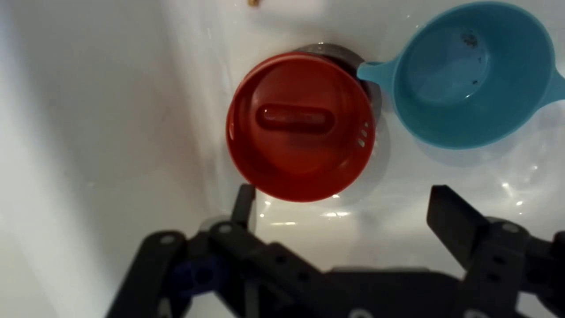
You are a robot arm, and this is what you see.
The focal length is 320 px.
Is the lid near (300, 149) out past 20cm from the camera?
Yep.
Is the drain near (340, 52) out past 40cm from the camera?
Nope.
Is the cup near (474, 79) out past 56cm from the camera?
Nope.
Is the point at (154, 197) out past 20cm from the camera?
Yep.
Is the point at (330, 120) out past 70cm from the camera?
Nope.
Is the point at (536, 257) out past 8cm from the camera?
Yep.
